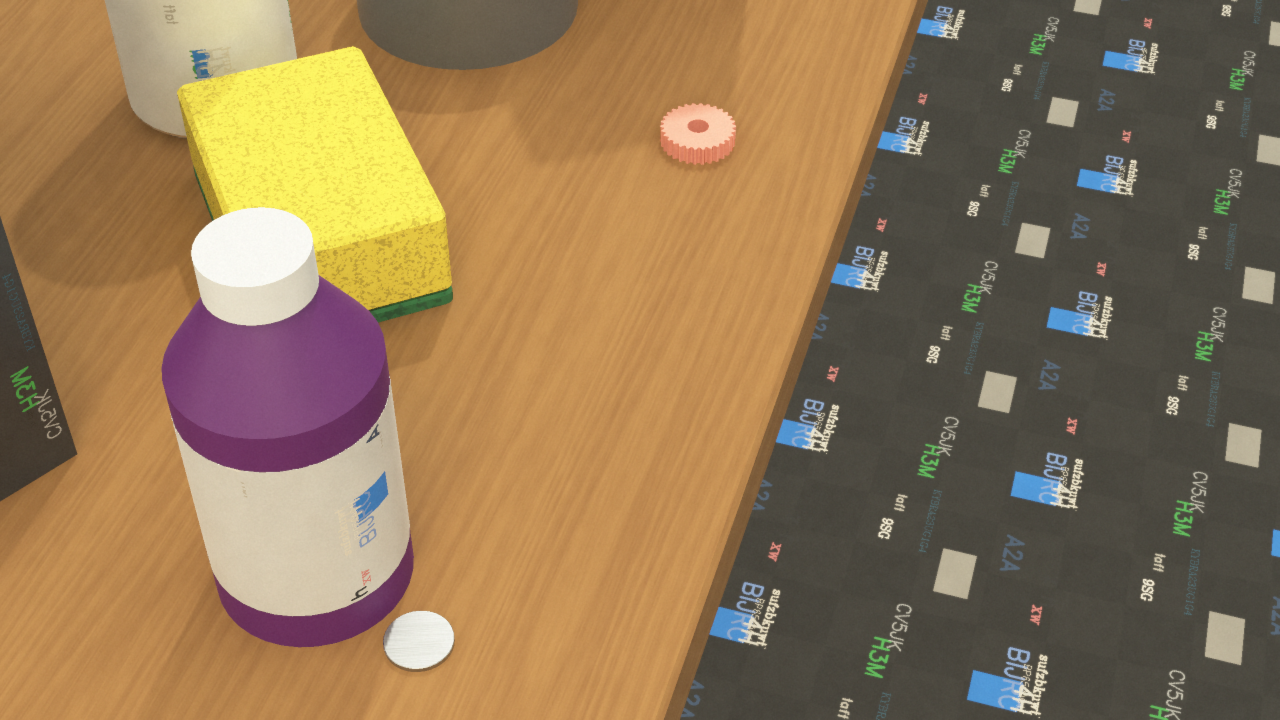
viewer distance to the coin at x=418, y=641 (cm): 51.8
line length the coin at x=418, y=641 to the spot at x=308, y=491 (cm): 6.9
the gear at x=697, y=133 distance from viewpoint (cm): 67.8
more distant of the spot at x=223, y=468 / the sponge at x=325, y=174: sponge at x=325, y=174
